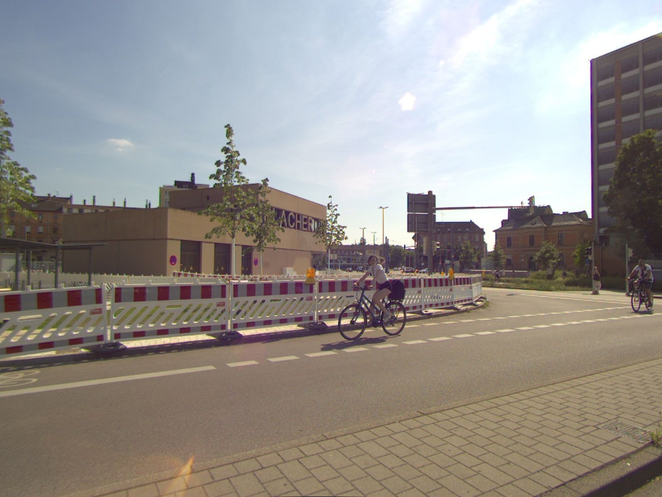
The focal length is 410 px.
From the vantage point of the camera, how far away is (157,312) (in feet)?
47.7

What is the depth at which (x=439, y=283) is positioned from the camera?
13.4 meters

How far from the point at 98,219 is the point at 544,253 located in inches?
1944

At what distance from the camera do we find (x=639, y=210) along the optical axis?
43417 mm

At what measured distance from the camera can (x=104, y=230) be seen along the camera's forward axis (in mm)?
24449

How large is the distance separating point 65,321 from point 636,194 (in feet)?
180

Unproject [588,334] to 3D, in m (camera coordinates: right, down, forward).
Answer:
(5.18, 1.66, 8.33)

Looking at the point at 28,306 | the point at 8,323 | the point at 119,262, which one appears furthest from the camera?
the point at 119,262

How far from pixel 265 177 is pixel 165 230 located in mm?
7307

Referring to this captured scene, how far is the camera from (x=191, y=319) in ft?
34.9

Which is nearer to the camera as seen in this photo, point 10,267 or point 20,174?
point 20,174

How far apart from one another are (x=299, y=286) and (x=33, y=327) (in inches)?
256

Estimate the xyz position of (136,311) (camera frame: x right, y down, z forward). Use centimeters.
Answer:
(-720, 224, 1490)

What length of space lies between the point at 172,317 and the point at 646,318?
13.3 meters

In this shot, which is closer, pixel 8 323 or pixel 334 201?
pixel 8 323

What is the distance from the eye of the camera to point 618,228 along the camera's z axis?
138 feet

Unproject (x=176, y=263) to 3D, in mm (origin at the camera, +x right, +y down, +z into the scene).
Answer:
(-8877, 813, 23177)

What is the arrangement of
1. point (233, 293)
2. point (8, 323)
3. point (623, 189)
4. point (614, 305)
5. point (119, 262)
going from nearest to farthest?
point (233, 293) < point (8, 323) < point (614, 305) < point (119, 262) < point (623, 189)

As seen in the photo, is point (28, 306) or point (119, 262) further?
point (119, 262)

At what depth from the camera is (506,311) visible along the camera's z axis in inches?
511

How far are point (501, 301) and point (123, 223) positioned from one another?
20.9 metres

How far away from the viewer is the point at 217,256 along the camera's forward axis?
2722 centimetres

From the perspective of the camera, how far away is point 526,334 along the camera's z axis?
8555 mm
